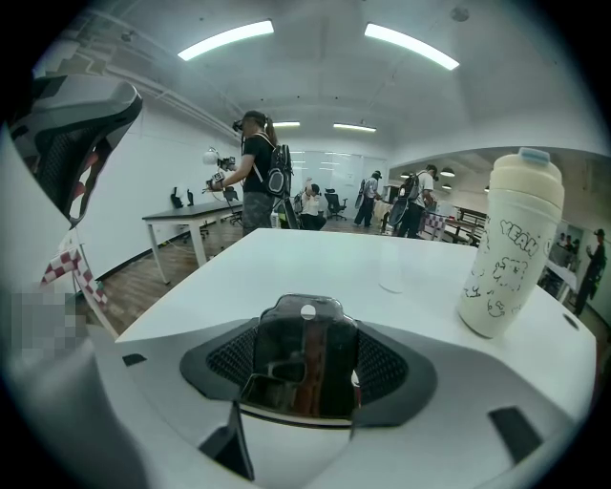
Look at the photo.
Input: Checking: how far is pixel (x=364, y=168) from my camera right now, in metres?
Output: Maybe 4.438 m.
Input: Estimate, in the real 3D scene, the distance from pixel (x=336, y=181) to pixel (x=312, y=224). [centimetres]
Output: Looks like 282.3 cm.
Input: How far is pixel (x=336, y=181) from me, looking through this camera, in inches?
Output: 184.1 in, roughly.
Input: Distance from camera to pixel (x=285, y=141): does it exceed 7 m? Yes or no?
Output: no
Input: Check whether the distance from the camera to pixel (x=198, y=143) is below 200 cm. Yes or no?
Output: no
